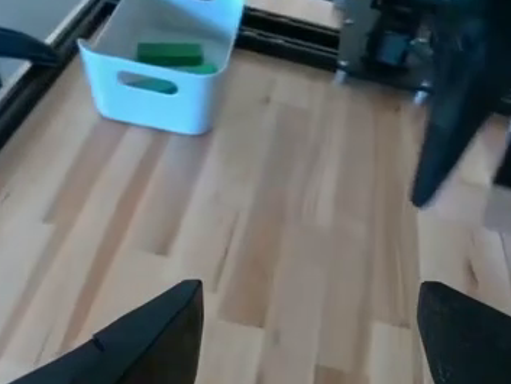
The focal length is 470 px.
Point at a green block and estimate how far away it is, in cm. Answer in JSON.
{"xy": [165, 54], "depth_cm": 54.8}
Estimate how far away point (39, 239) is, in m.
0.39
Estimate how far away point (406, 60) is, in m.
0.60
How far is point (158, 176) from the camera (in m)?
0.46
